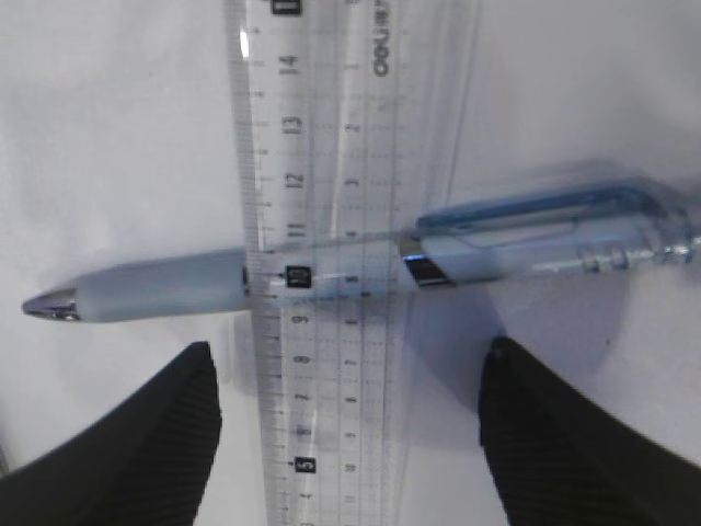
Q: which way from the gripper is the blue-grey pen at (597, 229) in the image, left or right?
A: right
Q: On the screen, to get to the blue-grey pen at (597, 229), which vertical direction does the ruler at (326, 103) need to take?
A: down
Q: Imagine someone sliding the blue-grey pen at (597, 229) over to the ruler at (326, 103). Right or left, in the image?
A: left
